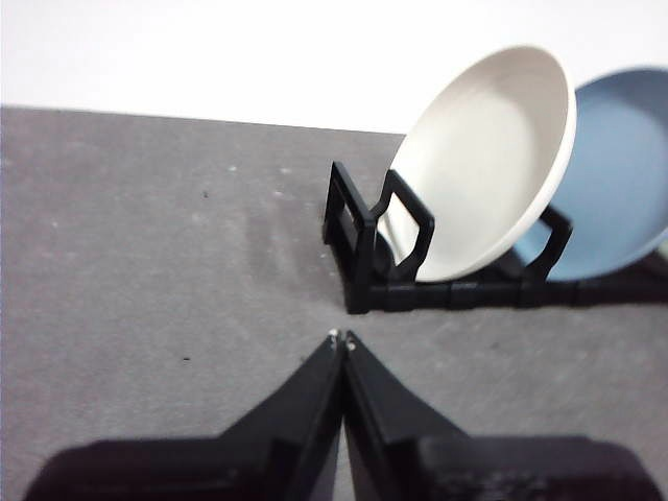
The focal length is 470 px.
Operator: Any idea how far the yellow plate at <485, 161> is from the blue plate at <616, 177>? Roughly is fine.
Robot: 119 millimeters
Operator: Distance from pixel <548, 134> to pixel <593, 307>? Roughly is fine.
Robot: 174 millimeters
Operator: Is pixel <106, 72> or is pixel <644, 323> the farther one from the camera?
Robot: pixel <106, 72>
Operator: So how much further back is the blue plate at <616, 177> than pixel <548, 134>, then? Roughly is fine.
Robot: 74 millimeters
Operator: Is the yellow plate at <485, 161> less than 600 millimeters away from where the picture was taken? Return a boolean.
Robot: true
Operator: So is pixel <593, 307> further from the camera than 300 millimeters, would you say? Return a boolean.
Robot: true
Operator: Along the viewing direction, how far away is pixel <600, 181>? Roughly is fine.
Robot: 426 millimeters
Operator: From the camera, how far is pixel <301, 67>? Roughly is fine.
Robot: 741 millimeters
